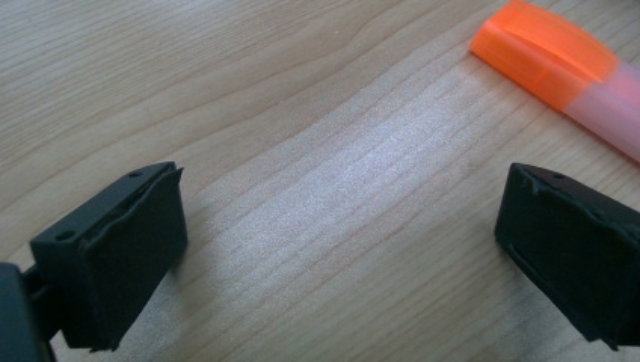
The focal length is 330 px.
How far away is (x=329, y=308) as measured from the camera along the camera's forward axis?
0.291 ft

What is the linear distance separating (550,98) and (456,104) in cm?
3.2

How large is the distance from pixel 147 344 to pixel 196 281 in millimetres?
19

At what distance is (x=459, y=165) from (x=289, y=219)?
0.189 ft

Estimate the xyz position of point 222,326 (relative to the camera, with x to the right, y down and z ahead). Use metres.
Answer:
(-0.026, 0.039, 0.087)

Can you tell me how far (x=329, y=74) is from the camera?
0.393 ft

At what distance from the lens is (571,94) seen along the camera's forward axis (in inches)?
4.20

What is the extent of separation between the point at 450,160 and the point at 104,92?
12.2 centimetres

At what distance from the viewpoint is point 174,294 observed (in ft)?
0.294

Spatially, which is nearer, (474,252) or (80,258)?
(80,258)

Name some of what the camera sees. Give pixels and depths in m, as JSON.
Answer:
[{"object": "worktop", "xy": [228, 77], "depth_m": 0.119}]

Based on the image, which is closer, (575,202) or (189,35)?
(575,202)

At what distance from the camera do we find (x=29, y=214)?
3.84 inches

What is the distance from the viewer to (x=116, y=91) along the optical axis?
0.116 metres

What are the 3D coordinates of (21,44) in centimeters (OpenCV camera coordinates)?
(-11.2, -5.2, 12.3)

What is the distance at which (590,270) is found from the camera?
6.1cm

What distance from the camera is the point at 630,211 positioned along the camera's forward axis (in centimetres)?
6.1

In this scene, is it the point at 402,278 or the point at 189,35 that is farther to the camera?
the point at 189,35
